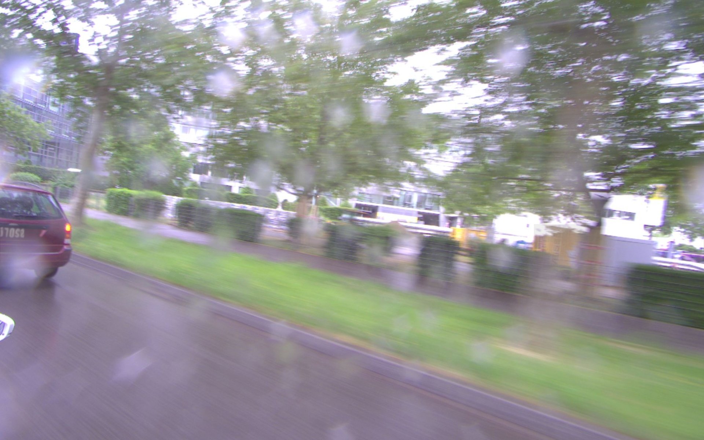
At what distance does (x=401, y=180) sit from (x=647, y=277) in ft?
44.1

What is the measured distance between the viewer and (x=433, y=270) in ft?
44.0

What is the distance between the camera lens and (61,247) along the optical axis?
5.25 metres

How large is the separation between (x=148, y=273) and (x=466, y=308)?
22.6 ft

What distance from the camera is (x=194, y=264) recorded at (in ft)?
23.8

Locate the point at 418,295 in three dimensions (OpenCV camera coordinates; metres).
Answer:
(1.64, 1.60, 9.18)

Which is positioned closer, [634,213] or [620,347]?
[620,347]

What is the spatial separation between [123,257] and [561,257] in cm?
833

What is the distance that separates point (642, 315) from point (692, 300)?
117 centimetres

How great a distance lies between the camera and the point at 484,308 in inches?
316

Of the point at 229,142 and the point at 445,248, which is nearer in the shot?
the point at 445,248

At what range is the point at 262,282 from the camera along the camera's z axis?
723cm

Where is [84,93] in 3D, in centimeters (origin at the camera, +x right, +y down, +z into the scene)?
(-1084, -527, 1457)

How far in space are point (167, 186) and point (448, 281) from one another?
3747 centimetres

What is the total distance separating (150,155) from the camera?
3692cm

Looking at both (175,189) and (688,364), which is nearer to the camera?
(688,364)

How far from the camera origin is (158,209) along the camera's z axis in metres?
24.4

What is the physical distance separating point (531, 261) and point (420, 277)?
12.2 feet

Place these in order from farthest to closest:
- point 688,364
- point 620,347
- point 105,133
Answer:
point 105,133
point 620,347
point 688,364

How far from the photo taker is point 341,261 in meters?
15.3

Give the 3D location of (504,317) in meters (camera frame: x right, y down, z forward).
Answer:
(3.07, 1.71, 7.38)

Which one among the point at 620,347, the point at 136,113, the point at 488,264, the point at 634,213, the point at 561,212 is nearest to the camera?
the point at 561,212

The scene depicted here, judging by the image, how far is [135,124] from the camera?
17.3 m
